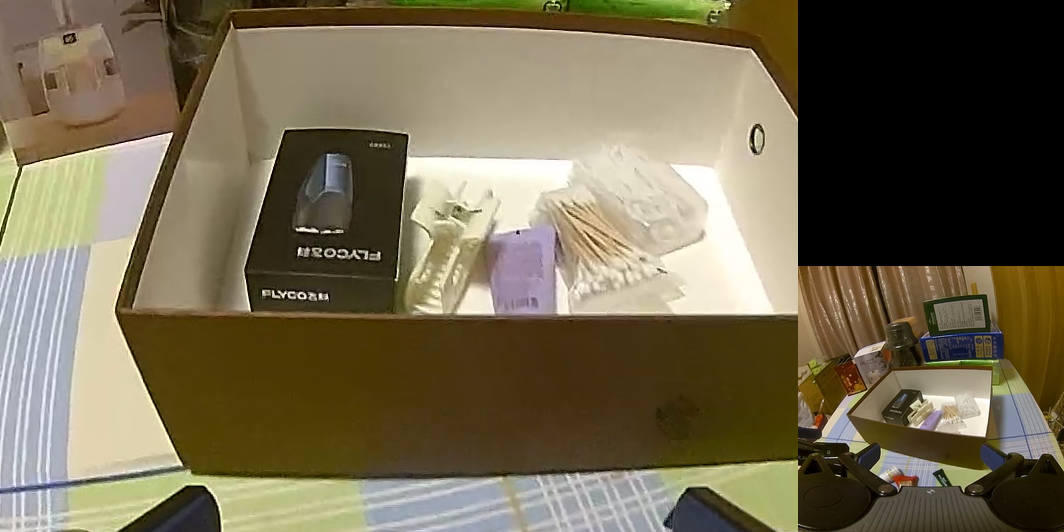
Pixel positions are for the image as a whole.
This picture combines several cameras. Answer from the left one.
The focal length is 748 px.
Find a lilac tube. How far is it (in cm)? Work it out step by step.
Location: (522, 272)
Edges: (490, 270), (556, 269)
Size in pixels = sqrt((556 - 490)^2 + (270 - 269)^2) = 66 px
Real size ≈ 3.8 cm
Distance = focal length * real size / size in pixels = 748 * 3.8 / 66 = 43.1 cm
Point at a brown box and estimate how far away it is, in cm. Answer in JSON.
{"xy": [514, 399], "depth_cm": 30.5}
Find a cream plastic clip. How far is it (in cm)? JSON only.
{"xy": [448, 258], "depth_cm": 41.9}
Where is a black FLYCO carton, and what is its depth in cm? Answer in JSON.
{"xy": [330, 223], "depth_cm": 39.8}
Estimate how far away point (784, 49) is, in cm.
87.1
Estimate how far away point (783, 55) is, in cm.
87.7
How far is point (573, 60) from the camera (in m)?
0.453
